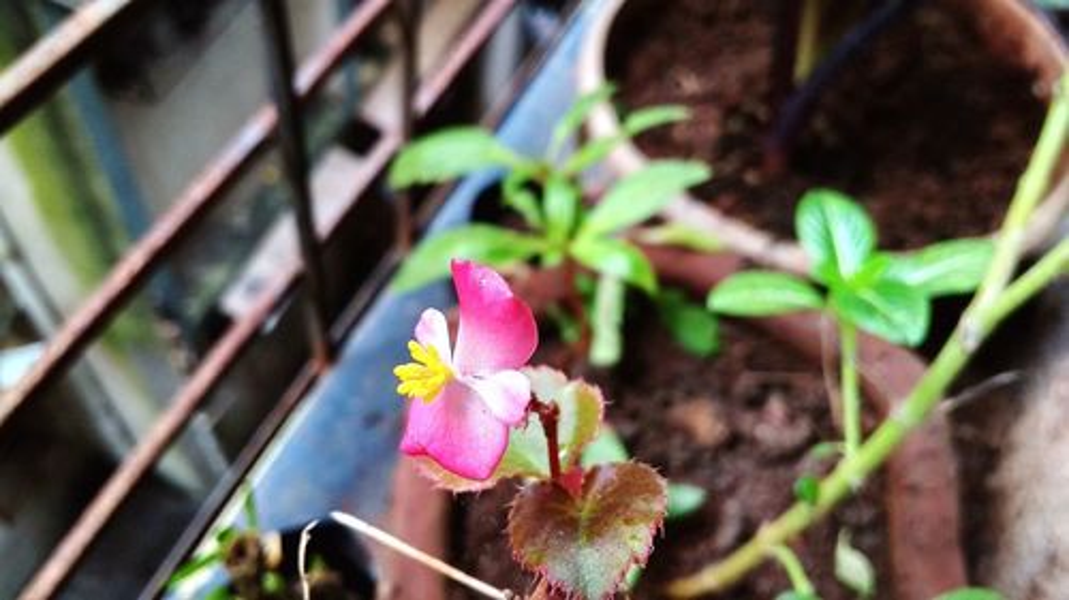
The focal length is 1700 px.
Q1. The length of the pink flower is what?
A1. 3 cm

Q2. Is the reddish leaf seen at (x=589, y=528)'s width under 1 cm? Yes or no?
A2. No

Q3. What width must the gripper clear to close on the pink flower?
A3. 2 cm

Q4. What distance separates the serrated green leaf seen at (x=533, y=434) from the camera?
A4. 26 cm

